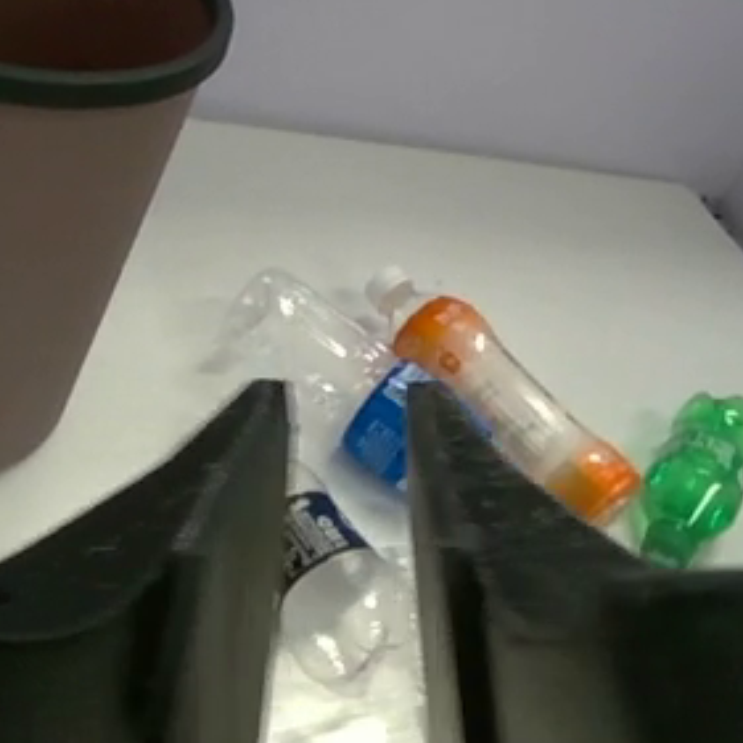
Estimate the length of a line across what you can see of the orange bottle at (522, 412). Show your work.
Real span: about 21.3 cm
Edge pixels: (376, 275), (619, 503)
Span in the image = sqrt((619 - 376)^2 + (503 - 275)^2) = 333 px
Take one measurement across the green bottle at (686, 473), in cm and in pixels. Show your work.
Real span: about 5.9 cm
Edge pixels: (654, 458), (742, 501)
Span in the image = sqrt((742 - 654)^2 + (501 - 458)^2) = 98 px
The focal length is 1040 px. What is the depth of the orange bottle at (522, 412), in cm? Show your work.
Depth = focal length * real span / span in the image = 1040 * 21.3 / 333 = 66.5 cm
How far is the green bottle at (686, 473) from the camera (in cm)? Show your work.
Depth = focal length * real span / span in the image = 1040 * 5.9 / 98 = 62.6 cm
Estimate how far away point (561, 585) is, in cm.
7.5
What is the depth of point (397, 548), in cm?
57.5
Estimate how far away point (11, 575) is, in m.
0.080
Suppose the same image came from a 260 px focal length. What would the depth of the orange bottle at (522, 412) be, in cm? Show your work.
Depth = focal length * real span / span in the image = 260 * 21.3 / 333 = 16.6 cm
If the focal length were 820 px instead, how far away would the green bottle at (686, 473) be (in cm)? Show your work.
Depth = focal length * real span / span in the image = 820 * 5.9 / 98 = 49.4 cm
